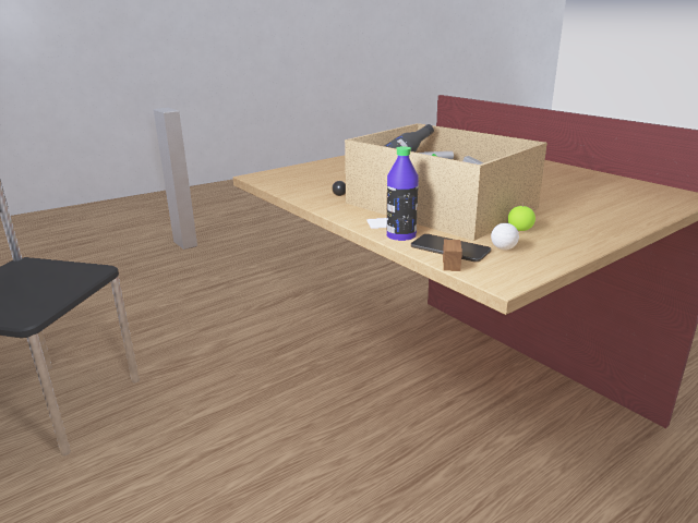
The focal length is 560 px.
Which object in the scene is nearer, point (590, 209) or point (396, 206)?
point (396, 206)

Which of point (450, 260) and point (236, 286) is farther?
point (236, 286)

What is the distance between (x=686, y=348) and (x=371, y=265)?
1603 millimetres

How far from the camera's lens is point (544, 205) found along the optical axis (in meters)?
1.457

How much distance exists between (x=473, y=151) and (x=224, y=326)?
4.583ft

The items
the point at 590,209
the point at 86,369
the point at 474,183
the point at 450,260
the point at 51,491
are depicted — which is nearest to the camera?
the point at 450,260

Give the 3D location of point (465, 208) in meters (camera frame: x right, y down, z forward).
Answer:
(0.256, -0.117, 1.230)

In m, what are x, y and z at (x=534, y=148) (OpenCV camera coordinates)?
(0.443, -0.269, 1.328)

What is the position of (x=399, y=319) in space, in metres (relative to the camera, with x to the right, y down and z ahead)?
(0.223, 0.257, 2.455)

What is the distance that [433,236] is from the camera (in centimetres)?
124.3

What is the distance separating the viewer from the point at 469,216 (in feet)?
4.030

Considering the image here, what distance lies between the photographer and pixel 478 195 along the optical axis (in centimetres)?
119.8

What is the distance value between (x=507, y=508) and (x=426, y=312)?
1.091 metres

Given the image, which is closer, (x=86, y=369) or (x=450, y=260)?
(x=450, y=260)

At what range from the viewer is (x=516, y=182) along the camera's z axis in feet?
4.291

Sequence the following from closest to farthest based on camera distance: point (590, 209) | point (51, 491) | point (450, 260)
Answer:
point (450, 260)
point (590, 209)
point (51, 491)

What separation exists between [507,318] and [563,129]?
0.775 m

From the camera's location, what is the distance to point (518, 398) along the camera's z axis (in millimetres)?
1949

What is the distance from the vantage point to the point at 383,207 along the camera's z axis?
140.4 cm

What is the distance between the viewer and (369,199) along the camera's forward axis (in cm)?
143.1

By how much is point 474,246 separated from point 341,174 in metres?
0.683

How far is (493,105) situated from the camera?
200.2 cm

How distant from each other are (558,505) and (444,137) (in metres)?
1.062
